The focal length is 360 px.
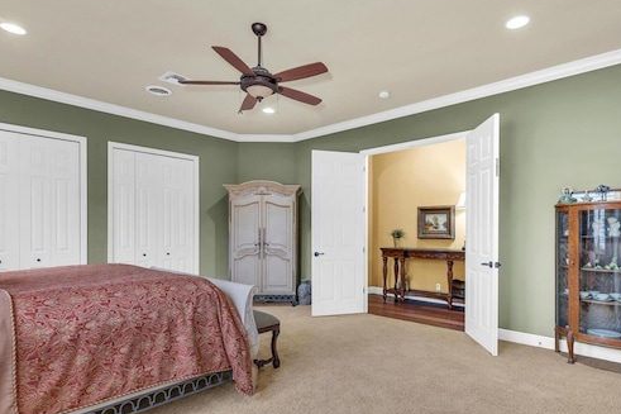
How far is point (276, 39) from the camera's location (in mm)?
3101

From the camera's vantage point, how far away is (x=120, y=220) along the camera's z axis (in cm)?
495

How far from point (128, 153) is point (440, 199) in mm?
4723

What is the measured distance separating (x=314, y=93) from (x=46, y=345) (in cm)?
344

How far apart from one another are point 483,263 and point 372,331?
1.50 metres

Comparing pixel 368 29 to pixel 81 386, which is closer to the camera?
pixel 81 386

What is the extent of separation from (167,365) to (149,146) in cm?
383

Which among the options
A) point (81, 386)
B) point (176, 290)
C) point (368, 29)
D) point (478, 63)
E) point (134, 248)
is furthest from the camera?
point (134, 248)

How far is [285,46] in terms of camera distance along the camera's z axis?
3196 millimetres

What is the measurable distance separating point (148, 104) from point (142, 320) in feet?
11.5

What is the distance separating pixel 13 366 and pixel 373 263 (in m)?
5.63

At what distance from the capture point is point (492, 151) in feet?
10.9

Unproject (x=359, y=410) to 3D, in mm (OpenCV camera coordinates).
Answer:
(327, 1339, 2263)

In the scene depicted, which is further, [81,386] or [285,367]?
[285,367]

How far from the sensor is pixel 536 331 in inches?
136

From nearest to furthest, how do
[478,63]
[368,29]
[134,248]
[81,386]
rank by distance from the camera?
[81,386]
[368,29]
[478,63]
[134,248]

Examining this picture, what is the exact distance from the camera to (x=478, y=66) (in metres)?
3.52

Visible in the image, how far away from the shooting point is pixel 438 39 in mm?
3060

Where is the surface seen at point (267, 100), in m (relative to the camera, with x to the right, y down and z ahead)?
(-0.53, -1.33, 4.71)

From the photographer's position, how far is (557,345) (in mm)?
3204

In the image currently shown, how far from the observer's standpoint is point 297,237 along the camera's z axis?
589cm

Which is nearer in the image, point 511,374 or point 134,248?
point 511,374

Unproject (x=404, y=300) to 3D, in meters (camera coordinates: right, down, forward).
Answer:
(1.56, 1.56, 5.78)
